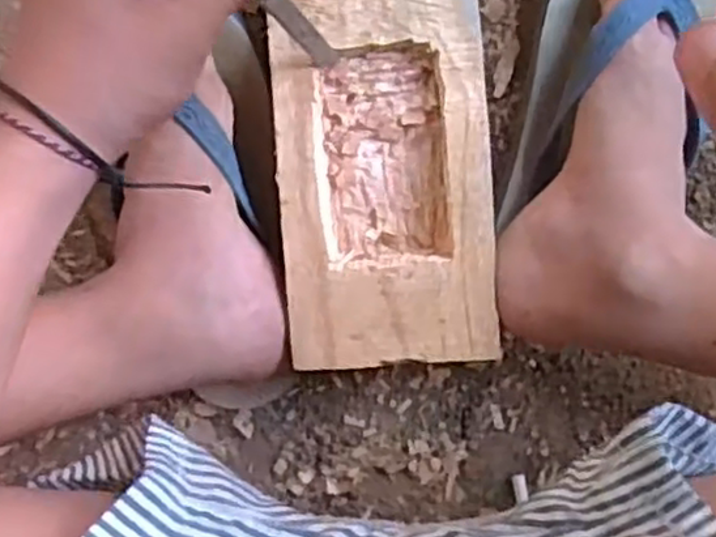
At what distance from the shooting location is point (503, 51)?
1.713 ft

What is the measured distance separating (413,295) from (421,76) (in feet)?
0.401

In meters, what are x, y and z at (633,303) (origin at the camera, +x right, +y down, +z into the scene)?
(0.133, 0.017, 0.426)

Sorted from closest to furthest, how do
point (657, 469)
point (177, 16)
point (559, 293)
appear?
point (177, 16)
point (657, 469)
point (559, 293)

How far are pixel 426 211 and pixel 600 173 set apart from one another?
0.102 meters

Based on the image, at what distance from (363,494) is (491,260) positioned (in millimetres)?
167

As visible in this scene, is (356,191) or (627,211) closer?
(627,211)

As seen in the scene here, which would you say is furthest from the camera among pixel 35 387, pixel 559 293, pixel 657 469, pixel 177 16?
pixel 559 293

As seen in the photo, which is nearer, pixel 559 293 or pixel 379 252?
pixel 559 293

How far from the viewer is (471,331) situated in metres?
0.485

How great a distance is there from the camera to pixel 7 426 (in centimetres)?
40.3

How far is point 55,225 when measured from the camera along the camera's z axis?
0.291m

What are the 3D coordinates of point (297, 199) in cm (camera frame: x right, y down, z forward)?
(-3.3, -3.8, 48.4)

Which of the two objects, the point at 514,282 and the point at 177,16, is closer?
the point at 177,16

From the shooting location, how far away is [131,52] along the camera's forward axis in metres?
0.285

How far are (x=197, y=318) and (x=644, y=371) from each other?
0.885 feet

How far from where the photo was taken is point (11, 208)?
0.906 feet

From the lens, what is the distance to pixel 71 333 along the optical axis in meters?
0.422

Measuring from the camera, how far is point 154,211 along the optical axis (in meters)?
0.458

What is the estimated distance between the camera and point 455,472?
537 mm

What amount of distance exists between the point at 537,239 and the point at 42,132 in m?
0.269

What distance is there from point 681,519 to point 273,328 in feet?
0.785

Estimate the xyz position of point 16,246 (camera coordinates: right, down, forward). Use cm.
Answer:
(-10.7, -0.7, 27.9)
